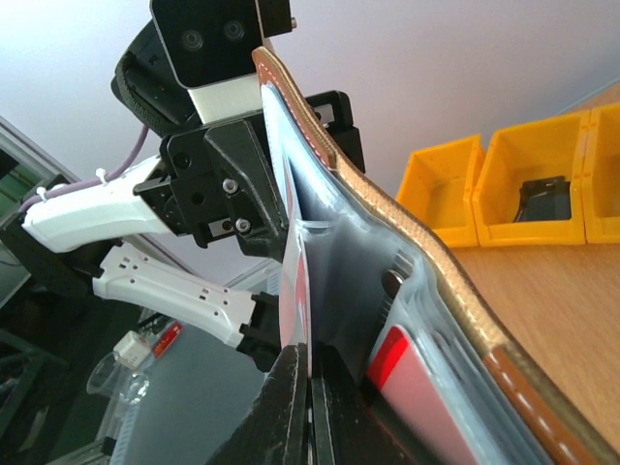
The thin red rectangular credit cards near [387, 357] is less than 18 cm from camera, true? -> yes
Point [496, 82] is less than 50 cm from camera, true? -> no
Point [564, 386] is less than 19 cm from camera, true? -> no
